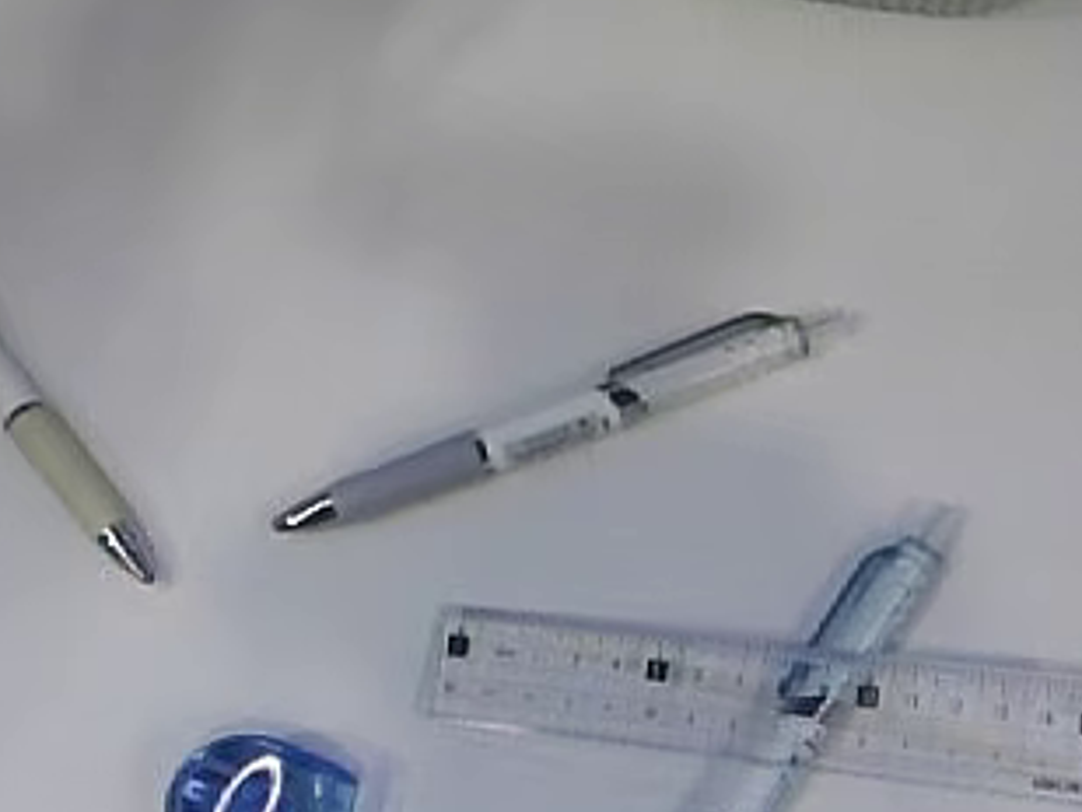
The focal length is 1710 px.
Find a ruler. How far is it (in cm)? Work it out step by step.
Location: (933, 719)
Opposite edges: (761, 760), (776, 642)
Size in pixels = √((776 − 761)² + (760 − 642)²) = 119 px
True size ≈ 2.8 cm
Depth = focal length × true size ÷ size in pixels = 1710 × 2.8 ÷ 119 = 40.2 cm
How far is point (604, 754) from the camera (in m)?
0.407
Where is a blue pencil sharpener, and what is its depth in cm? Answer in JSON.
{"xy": [257, 799], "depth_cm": 39.2}
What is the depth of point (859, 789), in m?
0.400
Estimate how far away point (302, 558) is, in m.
0.424
